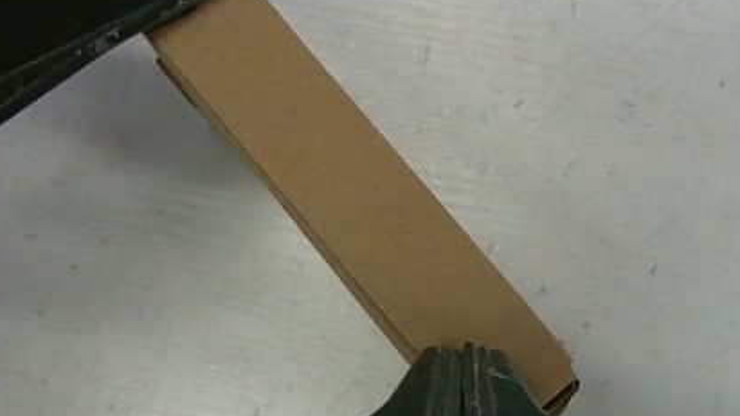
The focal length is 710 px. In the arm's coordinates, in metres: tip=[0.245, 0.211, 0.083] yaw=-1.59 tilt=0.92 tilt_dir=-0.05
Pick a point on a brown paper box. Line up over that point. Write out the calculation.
Brown paper box: at (416, 271)
Spot straight below the gripper: (452, 335)
Offset right in the image ~ -0.007 m
Offset up in the image ~ 0.014 m
Image right, in the arm's axes = (cos(yaw), sin(yaw)) = (cos(-1.59), sin(-1.59)) = (-0.019, -1.000)
Image up, in the arm's axes = (-sin(yaw), cos(yaw)) = (1.000, -0.019)
Move = offset right * image right + offset up * image up = -0.007 * (-0.019, -1.000) + 0.014 * (1.000, -0.019) = (0.014, 0.007) m
New position = tip + move = (0.245, 0.211) + (0.014, 0.007) = (0.259, 0.218) m
Distance to move = sqrt(0.014**2 + 0.007**2) = 0.016 m
Lined up to begin with (within 0.02 m)? 0.016 < 0.02, so yes
